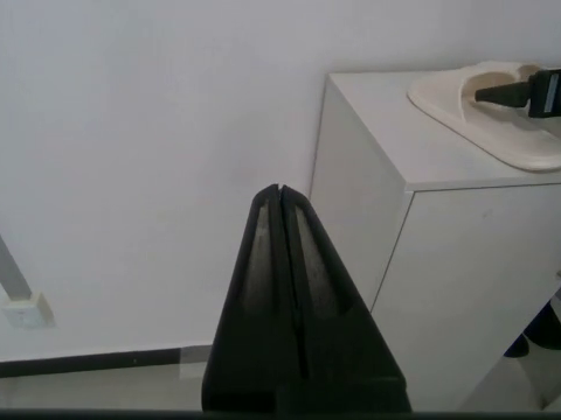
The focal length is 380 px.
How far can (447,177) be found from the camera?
1.046 feet

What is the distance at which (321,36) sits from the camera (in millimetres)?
486

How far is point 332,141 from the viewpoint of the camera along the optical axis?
0.501 meters

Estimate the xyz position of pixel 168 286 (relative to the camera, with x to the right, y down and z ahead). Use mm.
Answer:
(-216, 147, 705)

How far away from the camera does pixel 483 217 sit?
1.155ft

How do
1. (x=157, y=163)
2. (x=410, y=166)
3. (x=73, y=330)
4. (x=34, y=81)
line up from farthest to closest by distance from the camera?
1. (x=73, y=330)
2. (x=157, y=163)
3. (x=34, y=81)
4. (x=410, y=166)

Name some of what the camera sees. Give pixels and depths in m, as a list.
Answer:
- cream slippers [484, 111]: 0.393 m
- cabinet [461, 244]: 0.370 m

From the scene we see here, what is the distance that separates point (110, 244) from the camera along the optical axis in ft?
2.022

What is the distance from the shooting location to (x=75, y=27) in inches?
16.41

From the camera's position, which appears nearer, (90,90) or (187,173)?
(90,90)

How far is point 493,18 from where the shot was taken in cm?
52.3

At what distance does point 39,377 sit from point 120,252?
1.429ft

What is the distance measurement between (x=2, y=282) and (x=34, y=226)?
13.4 centimetres

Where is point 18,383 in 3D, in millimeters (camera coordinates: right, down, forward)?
(-586, 388, 780)

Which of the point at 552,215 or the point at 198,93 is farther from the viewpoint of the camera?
the point at 198,93

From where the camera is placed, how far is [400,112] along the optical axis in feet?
1.363

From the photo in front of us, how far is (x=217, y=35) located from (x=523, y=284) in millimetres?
458

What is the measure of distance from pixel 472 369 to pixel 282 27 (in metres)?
0.554
